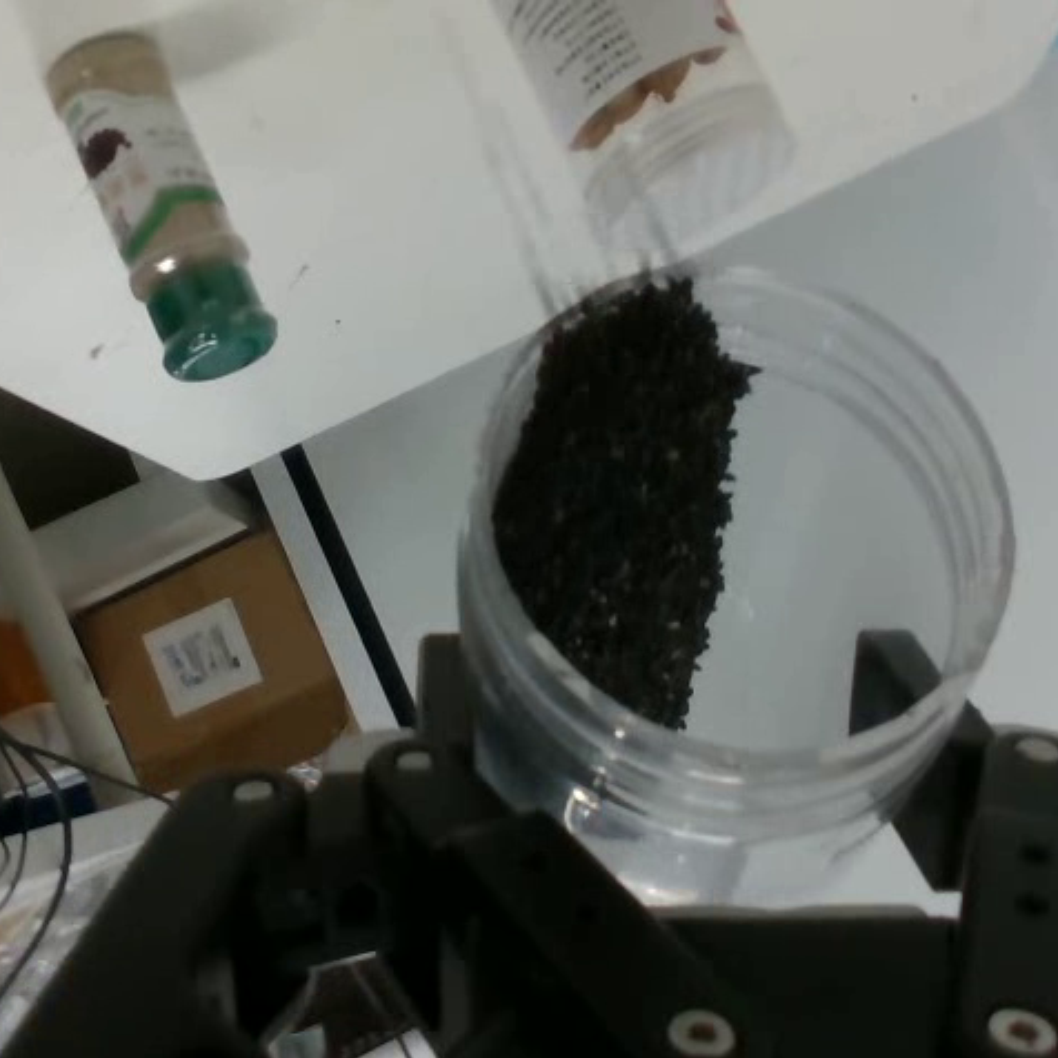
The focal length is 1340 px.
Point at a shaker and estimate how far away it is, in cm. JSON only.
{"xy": [165, 214], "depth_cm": 40.6}
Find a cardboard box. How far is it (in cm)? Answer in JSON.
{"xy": [210, 654], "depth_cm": 136.7}
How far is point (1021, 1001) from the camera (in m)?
0.099
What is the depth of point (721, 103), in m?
0.387
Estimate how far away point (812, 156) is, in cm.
79.1
